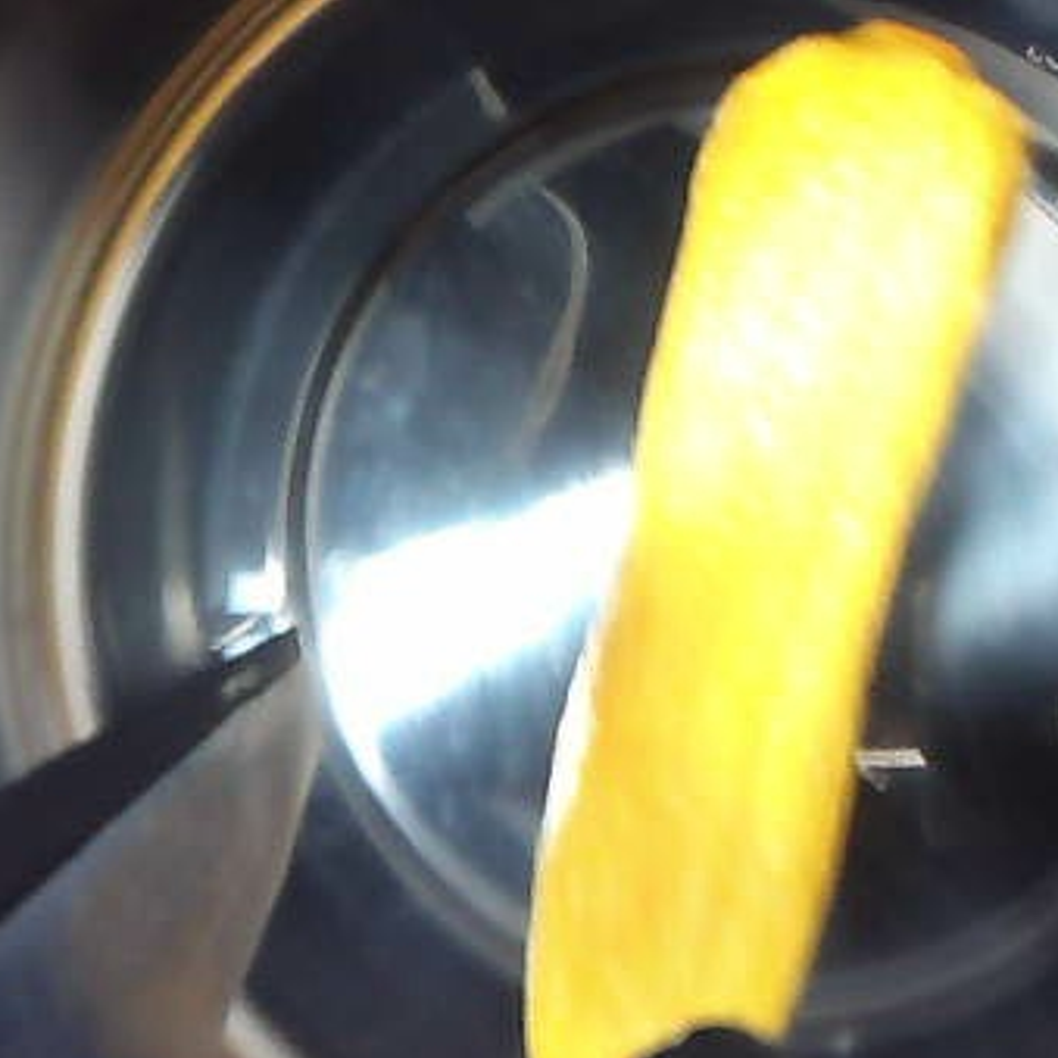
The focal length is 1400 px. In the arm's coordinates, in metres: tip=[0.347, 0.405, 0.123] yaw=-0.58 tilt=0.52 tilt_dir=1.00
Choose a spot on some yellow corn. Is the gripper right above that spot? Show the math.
Yellow corn: pixel (781, 553)
Going straight down, the gripper lands at: (693, 657)
Error right in the picture: about 0.010 m
Error up in the picture: about 0.011 m
Picture right, in the arm's axes = (cos(yaw), sin(yaw)) = (cos(-0.58), sin(-0.58)) = (0.836, -0.548)
Picture up, in the arm's axes = (-sin(yaw), cos(yaw)) = (0.548, 0.836)
Move = error right * picture right + error up * picture up = 0.010 * (0.836, -0.548) + 0.011 * (0.548, 0.836) = (0.014, 0.004) m
Target = tip + move = (0.347, 0.405) + (0.014, 0.004) = (0.361, 0.409) m
Distance to move = sqrt(0.014^2 + 0.004^2) = 0.015 m
Lined up (within 0.02 m)? 0.015 < 0.02, so yes
